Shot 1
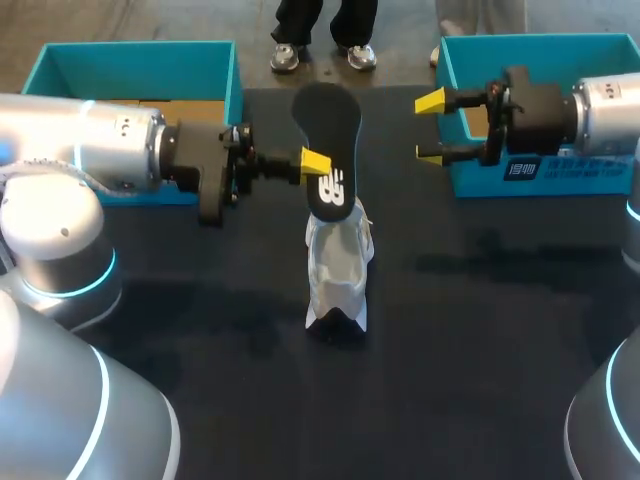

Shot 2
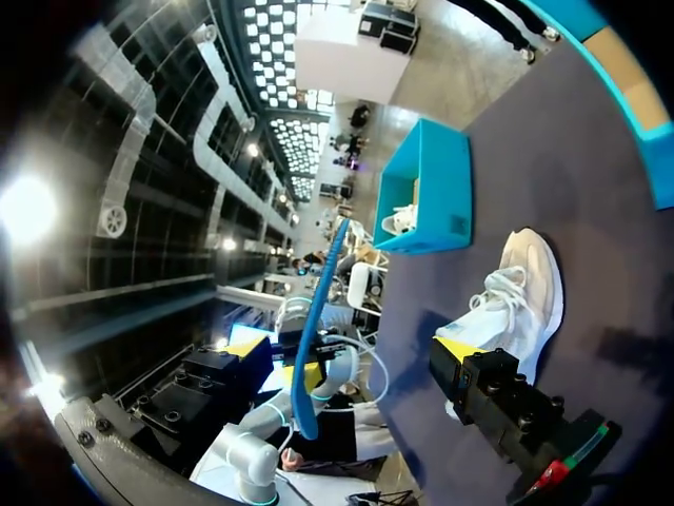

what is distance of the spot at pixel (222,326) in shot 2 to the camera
6.18 metres.

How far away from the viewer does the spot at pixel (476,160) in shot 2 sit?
0.43 metres.

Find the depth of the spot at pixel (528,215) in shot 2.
0.28 metres.

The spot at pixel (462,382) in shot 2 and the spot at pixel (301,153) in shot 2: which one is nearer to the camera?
The spot at pixel (462,382) in shot 2.

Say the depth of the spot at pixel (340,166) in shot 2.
7.01 metres.

